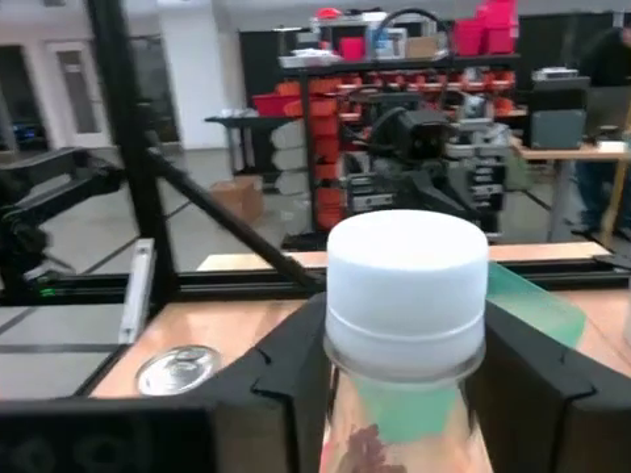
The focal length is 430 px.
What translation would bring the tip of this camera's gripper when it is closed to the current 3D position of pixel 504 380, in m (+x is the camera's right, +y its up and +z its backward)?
(0.014, -0.006, 0.035)

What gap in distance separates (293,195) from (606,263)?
7.671 ft

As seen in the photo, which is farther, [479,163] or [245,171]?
[245,171]

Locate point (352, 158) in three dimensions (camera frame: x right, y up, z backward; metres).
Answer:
(0.207, 0.423, -2.306)

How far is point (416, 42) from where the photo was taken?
1.96 m

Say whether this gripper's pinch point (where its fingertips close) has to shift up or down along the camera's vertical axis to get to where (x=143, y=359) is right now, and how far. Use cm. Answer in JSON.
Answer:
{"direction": "down", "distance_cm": 13.4}

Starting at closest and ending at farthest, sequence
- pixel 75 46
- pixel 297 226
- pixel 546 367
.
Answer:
pixel 546 367
pixel 297 226
pixel 75 46

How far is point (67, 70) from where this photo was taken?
4.65 meters

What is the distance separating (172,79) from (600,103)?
13.686 ft

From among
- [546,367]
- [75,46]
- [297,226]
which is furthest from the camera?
[75,46]

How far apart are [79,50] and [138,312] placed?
4945 mm

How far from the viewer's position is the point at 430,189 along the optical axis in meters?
0.41

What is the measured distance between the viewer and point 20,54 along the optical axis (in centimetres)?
462.4

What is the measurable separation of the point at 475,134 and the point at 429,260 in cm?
216.0

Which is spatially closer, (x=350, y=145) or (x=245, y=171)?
(x=350, y=145)

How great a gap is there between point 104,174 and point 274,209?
8.555 ft

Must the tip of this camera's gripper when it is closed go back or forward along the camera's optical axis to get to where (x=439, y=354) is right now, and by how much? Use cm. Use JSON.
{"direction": "back", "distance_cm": 3.5}

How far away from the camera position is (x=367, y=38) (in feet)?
6.90

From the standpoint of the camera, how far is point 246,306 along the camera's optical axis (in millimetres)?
648

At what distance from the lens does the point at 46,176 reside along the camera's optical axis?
748mm

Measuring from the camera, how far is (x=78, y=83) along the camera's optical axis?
4.68 m

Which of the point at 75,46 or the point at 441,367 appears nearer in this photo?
the point at 441,367

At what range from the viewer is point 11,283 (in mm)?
703

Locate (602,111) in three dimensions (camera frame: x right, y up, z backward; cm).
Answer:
(141.5, 62.0, -197.3)

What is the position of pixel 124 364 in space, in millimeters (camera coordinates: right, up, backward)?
(-234, -158, -543)

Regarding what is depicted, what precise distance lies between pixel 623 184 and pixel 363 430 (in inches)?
93.30

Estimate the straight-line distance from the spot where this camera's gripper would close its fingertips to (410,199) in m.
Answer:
0.33
